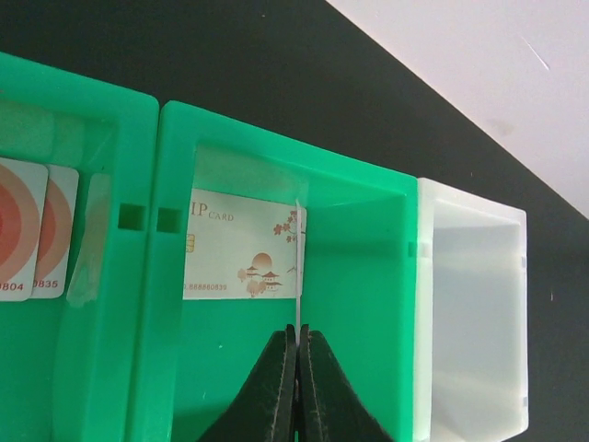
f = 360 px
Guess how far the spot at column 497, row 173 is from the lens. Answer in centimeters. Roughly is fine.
38 centimeters.
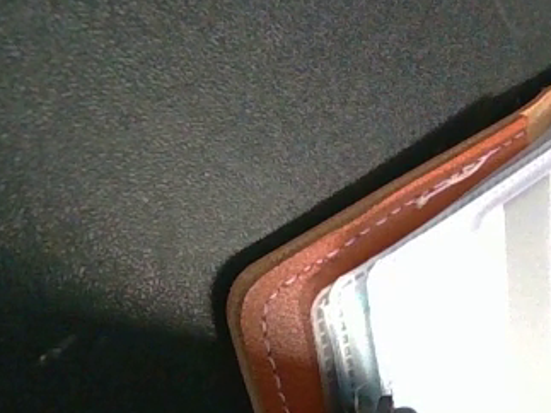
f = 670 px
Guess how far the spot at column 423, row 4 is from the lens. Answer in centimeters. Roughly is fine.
9 centimeters.
